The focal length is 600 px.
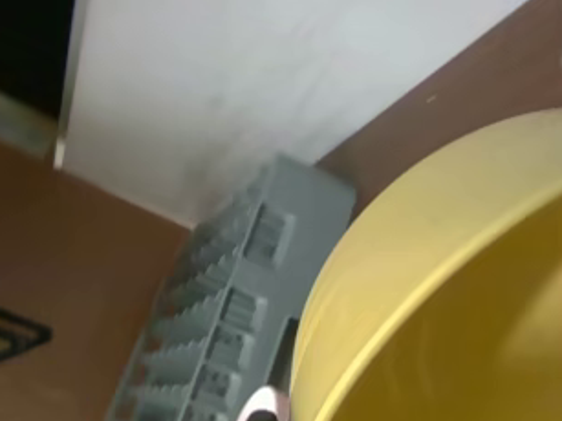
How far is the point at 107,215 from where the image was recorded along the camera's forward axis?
4.037 feet

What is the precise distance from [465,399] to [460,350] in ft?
0.04

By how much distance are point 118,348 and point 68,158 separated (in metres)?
0.39

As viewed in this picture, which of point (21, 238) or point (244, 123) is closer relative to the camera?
point (244, 123)

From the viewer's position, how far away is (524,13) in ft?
1.66

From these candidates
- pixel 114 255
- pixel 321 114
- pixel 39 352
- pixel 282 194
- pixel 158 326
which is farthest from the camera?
pixel 114 255

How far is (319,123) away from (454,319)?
661 mm

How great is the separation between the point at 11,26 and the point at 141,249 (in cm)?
51.6

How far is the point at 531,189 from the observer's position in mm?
74

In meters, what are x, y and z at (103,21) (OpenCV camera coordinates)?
(-0.221, -0.236, 0.746)

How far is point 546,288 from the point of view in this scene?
0.14m

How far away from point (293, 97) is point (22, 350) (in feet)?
1.39

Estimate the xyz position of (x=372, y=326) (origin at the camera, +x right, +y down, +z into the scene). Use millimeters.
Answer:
(12, 15, 78)

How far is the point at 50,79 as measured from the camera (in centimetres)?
97.1

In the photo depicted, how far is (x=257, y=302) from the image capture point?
598mm

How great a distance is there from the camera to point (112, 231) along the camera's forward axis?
1226mm

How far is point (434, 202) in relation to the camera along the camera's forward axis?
96mm

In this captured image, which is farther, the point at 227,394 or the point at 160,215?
the point at 160,215

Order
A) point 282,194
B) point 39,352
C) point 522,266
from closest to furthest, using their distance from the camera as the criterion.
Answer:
point 522,266 < point 282,194 < point 39,352

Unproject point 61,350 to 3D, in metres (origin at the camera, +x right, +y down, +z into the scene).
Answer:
(-0.417, 0.266, 1.122)

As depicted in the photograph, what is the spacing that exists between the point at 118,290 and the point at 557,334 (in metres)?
1.13

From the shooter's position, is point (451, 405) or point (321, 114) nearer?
point (451, 405)

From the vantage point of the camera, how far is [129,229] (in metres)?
1.24
